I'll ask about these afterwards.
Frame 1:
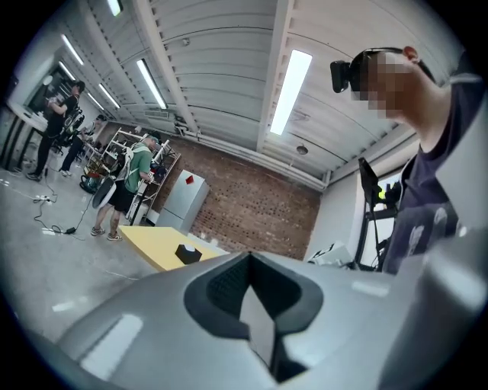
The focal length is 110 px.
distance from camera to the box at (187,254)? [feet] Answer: 1.9 feet
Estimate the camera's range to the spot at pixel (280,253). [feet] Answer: 7.6 feet
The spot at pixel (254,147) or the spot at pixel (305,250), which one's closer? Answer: the spot at pixel (305,250)
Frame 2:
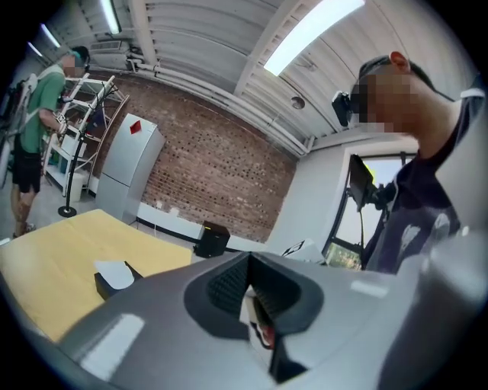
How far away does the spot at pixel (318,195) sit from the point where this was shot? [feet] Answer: 5.9 feet
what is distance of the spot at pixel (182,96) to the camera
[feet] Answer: 5.1 feet
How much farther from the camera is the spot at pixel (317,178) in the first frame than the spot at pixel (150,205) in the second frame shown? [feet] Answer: 3.3 feet
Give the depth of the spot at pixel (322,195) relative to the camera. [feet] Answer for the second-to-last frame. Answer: 8.7 feet
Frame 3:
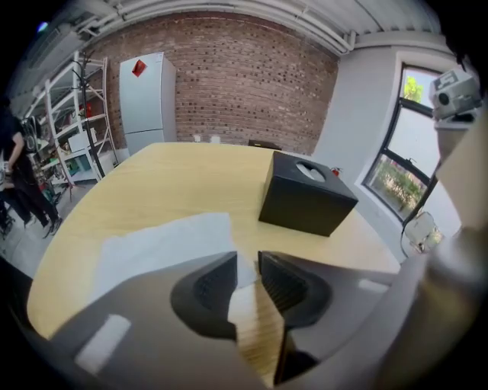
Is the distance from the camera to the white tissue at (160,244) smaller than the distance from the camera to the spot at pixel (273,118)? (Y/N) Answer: Y
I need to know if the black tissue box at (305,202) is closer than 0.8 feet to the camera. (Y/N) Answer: Y
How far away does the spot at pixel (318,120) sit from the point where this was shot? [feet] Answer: 5.8 feet
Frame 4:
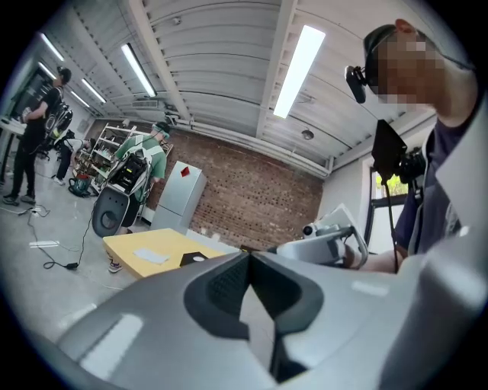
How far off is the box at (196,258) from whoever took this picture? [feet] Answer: 1.6 feet
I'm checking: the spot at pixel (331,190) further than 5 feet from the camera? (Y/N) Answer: Y
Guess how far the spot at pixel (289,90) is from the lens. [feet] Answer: 3.3 feet
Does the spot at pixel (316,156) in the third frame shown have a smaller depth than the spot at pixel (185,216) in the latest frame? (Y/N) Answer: N
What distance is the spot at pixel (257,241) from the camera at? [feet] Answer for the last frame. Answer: 7.5 feet
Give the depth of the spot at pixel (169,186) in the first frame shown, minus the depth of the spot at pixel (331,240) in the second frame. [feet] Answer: 3.6 feet
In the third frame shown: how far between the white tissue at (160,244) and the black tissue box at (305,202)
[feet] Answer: 0.6 feet
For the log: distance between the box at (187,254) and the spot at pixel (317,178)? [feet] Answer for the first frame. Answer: 9.9 feet
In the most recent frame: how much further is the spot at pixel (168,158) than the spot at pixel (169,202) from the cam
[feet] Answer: 2.4 feet
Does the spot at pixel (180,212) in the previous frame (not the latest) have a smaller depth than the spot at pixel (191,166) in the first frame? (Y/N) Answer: Y
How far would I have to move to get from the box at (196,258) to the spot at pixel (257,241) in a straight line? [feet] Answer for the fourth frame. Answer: 6.5 feet
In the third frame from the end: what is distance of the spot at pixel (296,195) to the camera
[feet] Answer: 7.4 feet
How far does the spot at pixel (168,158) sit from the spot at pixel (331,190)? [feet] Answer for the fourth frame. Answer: 12.8 feet
